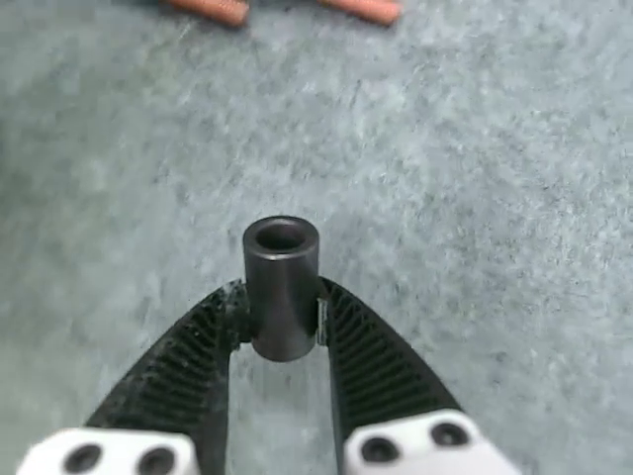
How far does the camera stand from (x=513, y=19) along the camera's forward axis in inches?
7.72

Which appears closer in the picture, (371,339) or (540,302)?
(371,339)

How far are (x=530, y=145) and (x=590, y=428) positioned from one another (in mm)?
139

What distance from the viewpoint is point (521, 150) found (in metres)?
0.200

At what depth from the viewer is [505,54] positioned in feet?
0.641

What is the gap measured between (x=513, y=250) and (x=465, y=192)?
0.036 metres

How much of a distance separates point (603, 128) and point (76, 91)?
22.5 centimetres

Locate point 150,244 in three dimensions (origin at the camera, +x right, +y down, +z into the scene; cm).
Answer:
(-5.5, 0.5, 15.5)

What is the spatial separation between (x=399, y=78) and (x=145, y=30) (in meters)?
0.096

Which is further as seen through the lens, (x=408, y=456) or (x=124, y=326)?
(x=124, y=326)

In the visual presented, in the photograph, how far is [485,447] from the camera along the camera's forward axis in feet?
0.244

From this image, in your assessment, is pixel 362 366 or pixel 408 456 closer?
pixel 408 456

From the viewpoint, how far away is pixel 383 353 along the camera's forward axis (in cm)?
10.1

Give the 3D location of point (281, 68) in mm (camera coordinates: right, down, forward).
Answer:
(-11, -60, 167)

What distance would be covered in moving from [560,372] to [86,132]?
0.222 m

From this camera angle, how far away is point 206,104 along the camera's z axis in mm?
159

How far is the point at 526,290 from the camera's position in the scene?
0.663 feet

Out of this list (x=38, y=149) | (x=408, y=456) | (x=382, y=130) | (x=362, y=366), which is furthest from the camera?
(x=382, y=130)

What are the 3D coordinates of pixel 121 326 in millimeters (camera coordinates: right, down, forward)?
(-64, 32, 153)

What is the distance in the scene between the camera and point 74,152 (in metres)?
0.148

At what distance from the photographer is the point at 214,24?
0.159m

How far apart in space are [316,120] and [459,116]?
0.063m

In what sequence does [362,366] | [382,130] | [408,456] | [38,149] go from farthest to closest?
[382,130]
[38,149]
[362,366]
[408,456]
